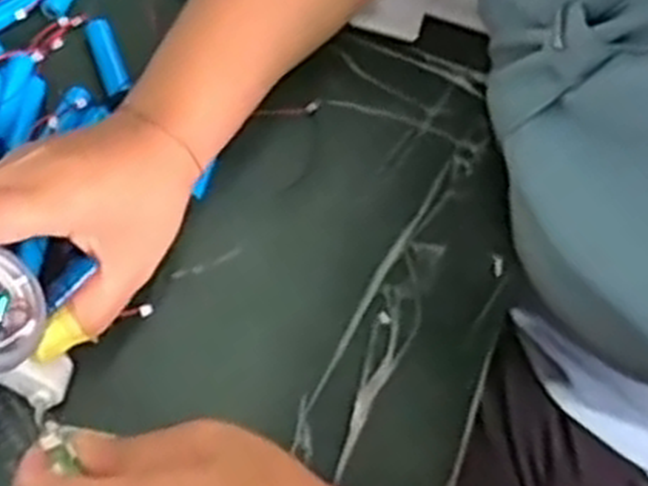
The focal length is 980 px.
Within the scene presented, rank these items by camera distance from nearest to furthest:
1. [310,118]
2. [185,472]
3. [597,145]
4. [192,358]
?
[185,472], [597,145], [192,358], [310,118]

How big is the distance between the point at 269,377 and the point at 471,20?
0.231 metres

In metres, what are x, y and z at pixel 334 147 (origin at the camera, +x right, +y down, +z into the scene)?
(0.005, -0.051, 0.525)

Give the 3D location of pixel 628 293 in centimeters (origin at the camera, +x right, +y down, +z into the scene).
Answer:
(11.6, 1.8, 41.1)

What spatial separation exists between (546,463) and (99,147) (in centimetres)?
38.7

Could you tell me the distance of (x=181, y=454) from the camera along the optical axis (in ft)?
1.237

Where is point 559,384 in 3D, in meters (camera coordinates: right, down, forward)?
(0.142, 0.085, 0.658)

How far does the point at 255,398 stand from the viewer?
46.3 centimetres

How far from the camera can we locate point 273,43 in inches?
19.39

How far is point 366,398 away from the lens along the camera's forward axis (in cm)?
46.8

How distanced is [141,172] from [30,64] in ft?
0.354

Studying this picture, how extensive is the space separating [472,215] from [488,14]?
0.363 feet

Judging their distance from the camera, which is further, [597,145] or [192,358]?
[192,358]

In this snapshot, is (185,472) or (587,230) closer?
(185,472)

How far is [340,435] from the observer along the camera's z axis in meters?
0.459

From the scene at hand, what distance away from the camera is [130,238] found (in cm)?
43.0

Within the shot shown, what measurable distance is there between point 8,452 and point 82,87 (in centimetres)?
18.9

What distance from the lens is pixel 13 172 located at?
40.5 centimetres

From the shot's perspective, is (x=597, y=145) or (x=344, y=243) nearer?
(x=597, y=145)

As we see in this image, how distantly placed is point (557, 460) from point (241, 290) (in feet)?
0.949

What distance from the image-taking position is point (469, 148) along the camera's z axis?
531mm

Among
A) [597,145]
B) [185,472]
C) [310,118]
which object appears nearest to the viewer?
[185,472]

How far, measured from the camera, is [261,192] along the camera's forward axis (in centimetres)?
50.5
